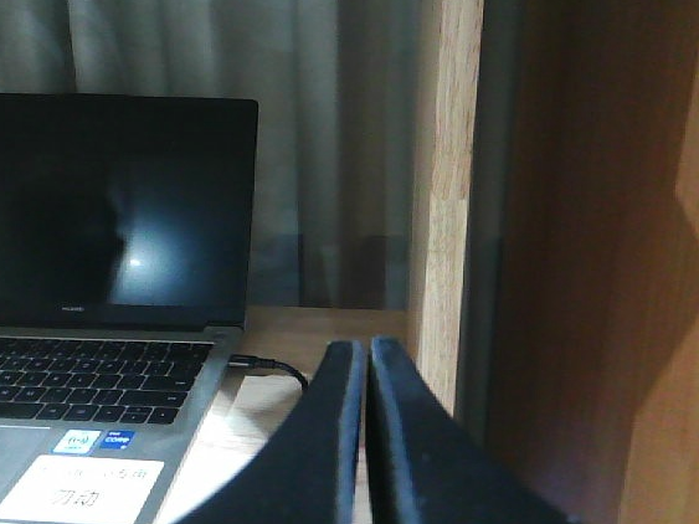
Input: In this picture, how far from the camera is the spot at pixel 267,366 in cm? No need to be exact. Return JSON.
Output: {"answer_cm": 52}
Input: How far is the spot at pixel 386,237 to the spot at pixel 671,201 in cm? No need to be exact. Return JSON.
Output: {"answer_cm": 36}
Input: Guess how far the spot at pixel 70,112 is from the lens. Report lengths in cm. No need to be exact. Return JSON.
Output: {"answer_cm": 60}
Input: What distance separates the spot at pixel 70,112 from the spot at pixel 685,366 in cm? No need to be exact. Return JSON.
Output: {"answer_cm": 56}
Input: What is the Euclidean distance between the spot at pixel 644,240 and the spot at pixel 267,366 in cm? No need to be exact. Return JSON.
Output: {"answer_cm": 30}
